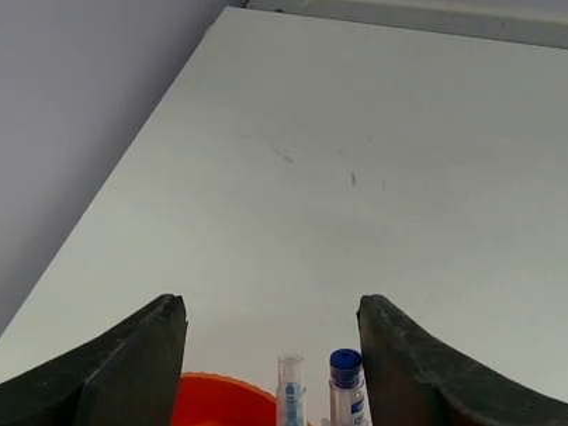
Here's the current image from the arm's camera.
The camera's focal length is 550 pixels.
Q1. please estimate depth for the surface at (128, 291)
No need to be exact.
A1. approximately 36cm

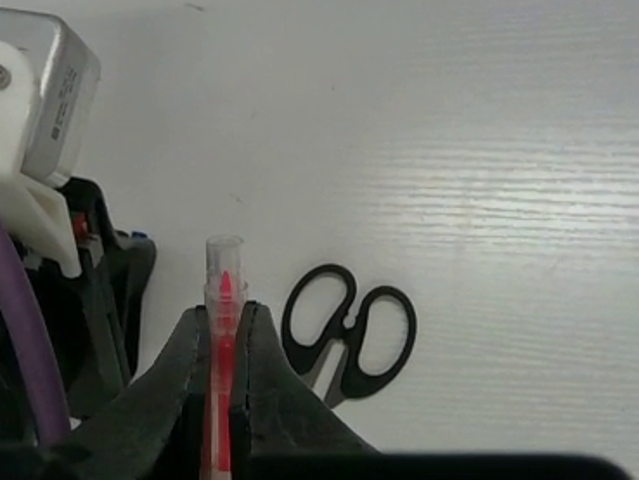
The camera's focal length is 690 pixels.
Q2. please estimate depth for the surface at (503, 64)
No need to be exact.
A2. approximately 32cm

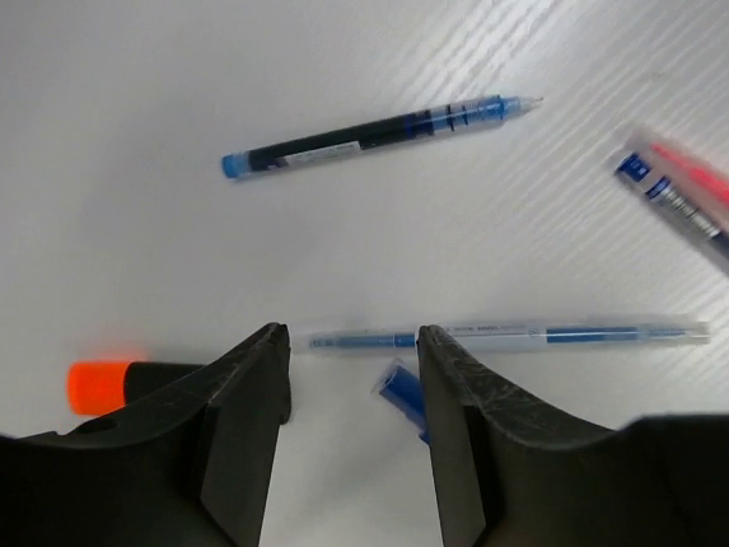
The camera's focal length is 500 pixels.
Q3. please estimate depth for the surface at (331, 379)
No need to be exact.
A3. approximately 21cm

